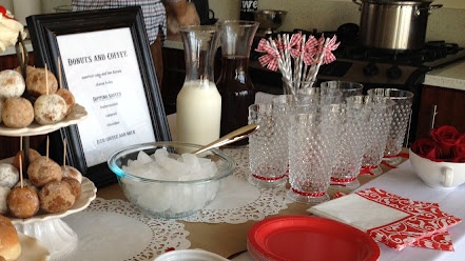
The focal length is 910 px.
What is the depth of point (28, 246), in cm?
116.6
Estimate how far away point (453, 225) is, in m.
1.38
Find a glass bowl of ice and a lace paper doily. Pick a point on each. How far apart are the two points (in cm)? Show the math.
Glass bowl of ice: pixel (170, 177), depth ≈ 139.3 cm
Lace paper doily: pixel (115, 243), depth ≈ 133.6 cm
Offset in the image plane ≈ 12.6 cm
Depth offset = 139.3 − 133.6 = 5.7 cm
Total distance = √(offset in the image plane² + depth offset²) = √(12.6² + 5.7²) = 13.8 cm
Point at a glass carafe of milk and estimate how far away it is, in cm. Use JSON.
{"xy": [198, 87], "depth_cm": 160.0}
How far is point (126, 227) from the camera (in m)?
1.38
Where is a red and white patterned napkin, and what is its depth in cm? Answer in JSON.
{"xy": [392, 219], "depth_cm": 137.7}
